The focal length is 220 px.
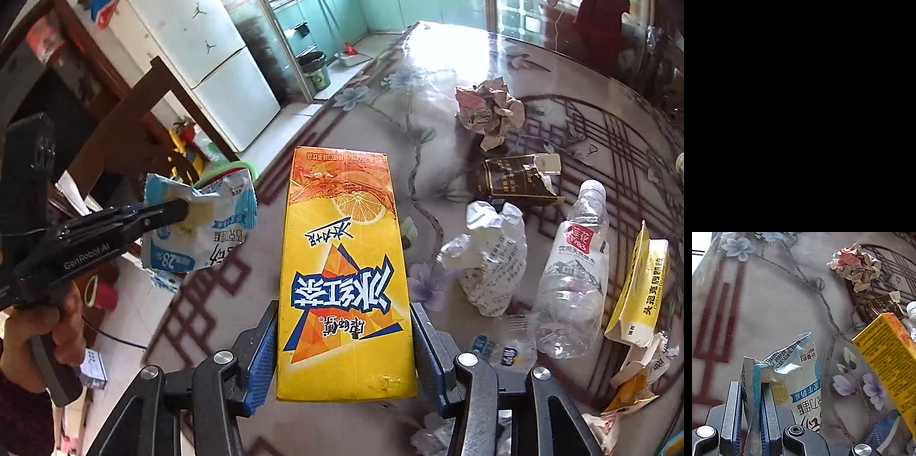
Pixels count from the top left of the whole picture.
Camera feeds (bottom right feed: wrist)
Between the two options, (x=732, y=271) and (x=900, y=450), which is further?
(x=732, y=271)

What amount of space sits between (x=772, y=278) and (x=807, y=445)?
11.40 inches

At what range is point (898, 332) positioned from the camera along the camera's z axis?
0.564ft

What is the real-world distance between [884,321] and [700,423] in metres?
0.19

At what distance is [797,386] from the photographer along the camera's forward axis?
0.498 feet

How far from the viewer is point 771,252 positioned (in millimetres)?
360

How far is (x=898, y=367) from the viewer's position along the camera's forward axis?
6.69 inches

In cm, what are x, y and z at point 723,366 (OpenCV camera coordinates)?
(-8.8, 2.6, 23.2)

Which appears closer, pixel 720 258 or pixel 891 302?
pixel 720 258

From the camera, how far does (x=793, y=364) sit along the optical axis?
0.15 meters

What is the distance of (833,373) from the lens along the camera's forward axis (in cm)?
28.1

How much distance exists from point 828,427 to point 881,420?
8.4 centimetres

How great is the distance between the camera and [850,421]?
0.26 meters

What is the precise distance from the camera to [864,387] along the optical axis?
0.947 feet

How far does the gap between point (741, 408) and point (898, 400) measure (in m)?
0.14

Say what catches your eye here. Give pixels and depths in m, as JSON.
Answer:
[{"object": "wrapper", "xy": [789, 380], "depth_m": 0.147}, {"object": "table", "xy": [781, 272], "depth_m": 0.341}]

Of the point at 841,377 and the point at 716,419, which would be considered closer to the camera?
the point at 716,419

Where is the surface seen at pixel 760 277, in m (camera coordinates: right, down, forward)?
(-0.064, -0.101, 0.319)
